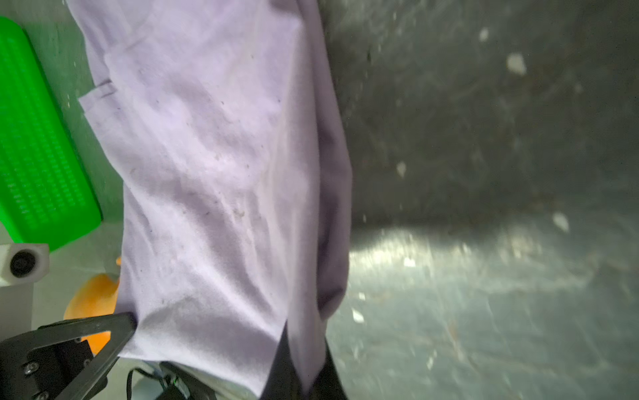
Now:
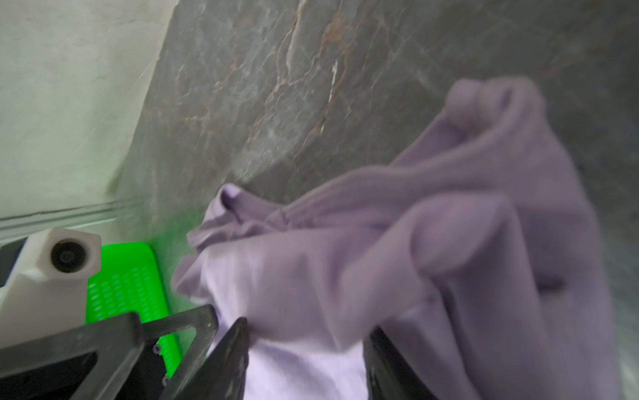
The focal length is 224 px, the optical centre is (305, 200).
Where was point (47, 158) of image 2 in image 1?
out of view
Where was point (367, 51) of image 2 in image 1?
out of view
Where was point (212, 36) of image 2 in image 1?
out of view
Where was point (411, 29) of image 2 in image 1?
out of view
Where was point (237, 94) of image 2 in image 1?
out of view
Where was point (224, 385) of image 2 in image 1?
on the gripper
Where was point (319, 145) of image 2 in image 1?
out of view
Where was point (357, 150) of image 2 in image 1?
out of view
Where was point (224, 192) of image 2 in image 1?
out of view
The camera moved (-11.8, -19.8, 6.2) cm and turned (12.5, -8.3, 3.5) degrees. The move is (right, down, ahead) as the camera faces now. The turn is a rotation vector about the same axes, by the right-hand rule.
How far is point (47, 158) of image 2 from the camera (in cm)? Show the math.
Match in image 1: out of view, so can't triangulate
Depth by eye ≈ 34.5 cm
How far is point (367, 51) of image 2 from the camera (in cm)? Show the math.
Match in image 1: out of view, so can't triangulate
Depth by eye ≈ 10.2 cm
